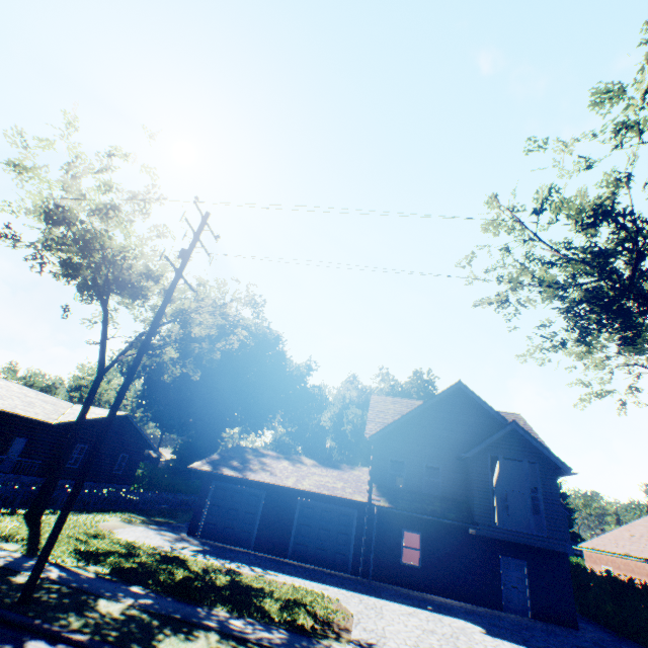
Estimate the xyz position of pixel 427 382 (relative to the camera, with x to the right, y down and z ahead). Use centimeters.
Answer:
(2032, 1140, 6344)

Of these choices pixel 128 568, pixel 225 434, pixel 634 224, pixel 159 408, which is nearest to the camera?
pixel 128 568

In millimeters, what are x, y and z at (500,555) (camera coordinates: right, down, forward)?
(9057, 11860, 16609)

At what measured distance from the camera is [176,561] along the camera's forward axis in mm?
12812

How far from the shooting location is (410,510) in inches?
668

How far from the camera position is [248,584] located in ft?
38.5

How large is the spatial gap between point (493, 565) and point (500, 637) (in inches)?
210

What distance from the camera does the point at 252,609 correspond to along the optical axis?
31.5 feet

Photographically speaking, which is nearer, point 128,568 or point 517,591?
point 128,568

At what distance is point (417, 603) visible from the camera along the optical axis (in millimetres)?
13938

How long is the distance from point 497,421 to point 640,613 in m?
9.50

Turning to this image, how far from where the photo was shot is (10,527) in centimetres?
1326

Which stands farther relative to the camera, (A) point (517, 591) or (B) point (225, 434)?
(B) point (225, 434)

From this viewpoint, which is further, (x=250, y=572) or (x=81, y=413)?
(x=81, y=413)

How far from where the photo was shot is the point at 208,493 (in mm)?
19766

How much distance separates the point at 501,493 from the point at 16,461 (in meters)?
30.9

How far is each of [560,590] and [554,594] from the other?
0.36 m

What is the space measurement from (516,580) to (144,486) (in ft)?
130

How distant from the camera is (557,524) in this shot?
16.0 metres

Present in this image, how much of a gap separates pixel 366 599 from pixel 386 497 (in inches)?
210

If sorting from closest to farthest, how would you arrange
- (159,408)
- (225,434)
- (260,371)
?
1. (159,408)
2. (260,371)
3. (225,434)

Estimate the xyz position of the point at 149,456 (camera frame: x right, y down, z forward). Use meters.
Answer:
(-32.90, 24.89, 61.03)

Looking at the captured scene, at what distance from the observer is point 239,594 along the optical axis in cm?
1056
